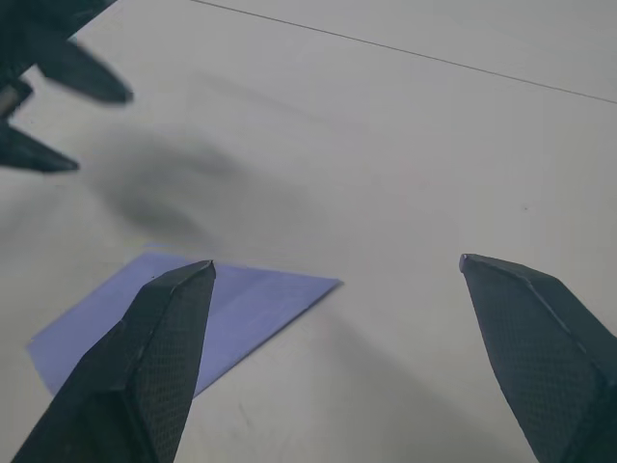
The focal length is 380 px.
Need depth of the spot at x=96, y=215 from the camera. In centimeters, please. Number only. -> 27.9
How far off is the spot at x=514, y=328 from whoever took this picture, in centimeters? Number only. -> 7.6
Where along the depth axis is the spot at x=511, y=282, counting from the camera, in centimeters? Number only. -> 7.8
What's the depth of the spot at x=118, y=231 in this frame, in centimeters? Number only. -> 26.2
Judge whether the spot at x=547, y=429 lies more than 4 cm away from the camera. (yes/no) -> Yes
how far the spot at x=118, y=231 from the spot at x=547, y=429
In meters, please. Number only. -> 0.265
